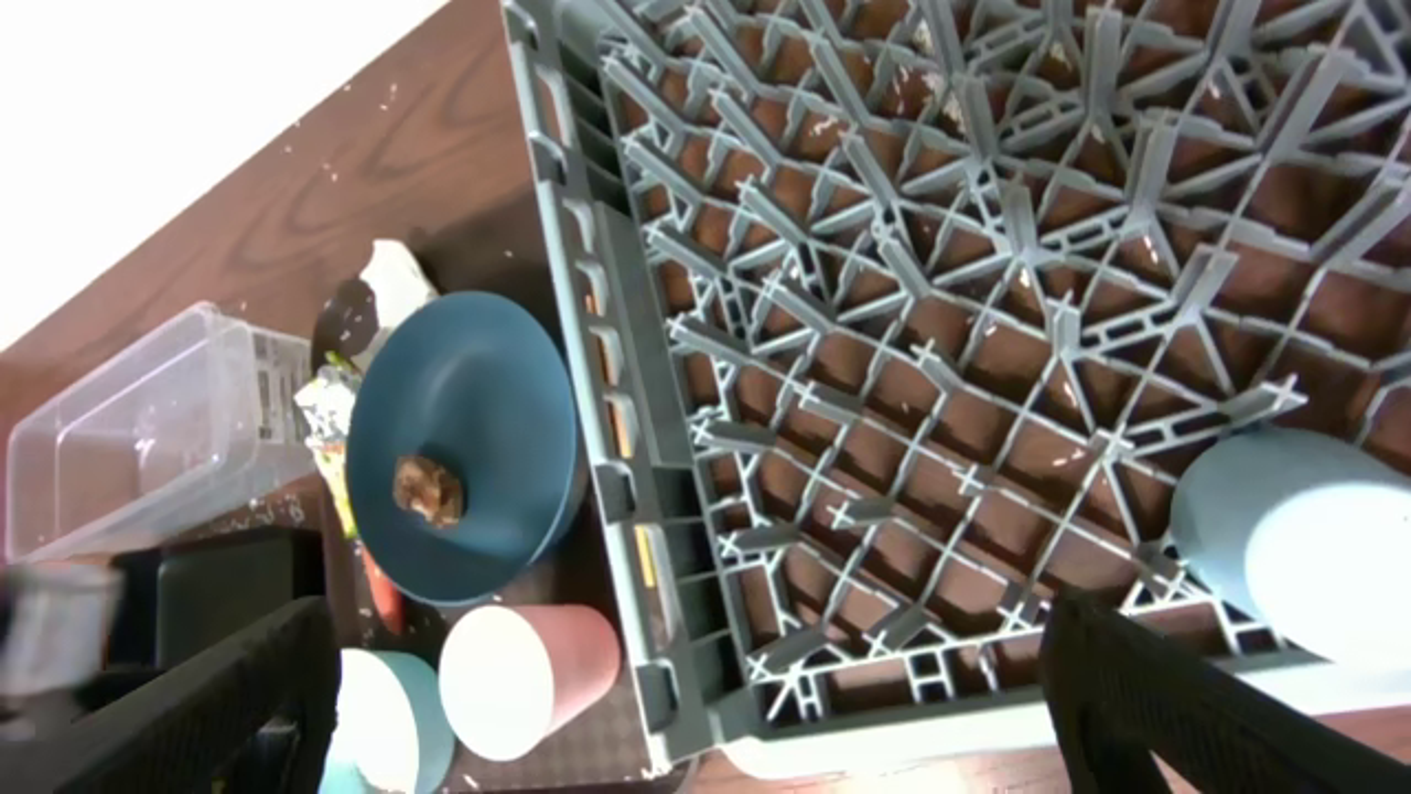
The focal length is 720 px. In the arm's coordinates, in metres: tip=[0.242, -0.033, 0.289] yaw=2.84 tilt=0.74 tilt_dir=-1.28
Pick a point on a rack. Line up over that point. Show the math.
Rack: pixel (885, 331)
Going straight down, the gripper lands at: (968, 554)
Error right in the picture ~ -0.037 m
Error up in the picture ~ 0.115 m
Picture right, in the arm's axes = (cos(yaw), sin(yaw)) = (cos(2.84), sin(2.84)) = (-0.955, 0.297)
Picture up, in the arm's axes = (-sin(yaw), cos(yaw)) = (-0.297, -0.955)
Move = error right * picture right + error up * picture up = -0.037 * (-0.955, 0.297) + 0.115 * (-0.297, -0.955) = (0.001, -0.121) m
New position = tip + move = (0.242, -0.033) + (0.001, -0.121) = (0.243, -0.154) m
Length of the move = sqrt(0.001**2 + (-0.121)**2) = 0.121 m
Lined up to begin with (within 0.02 m)? 0.121 >= 0.02, so no
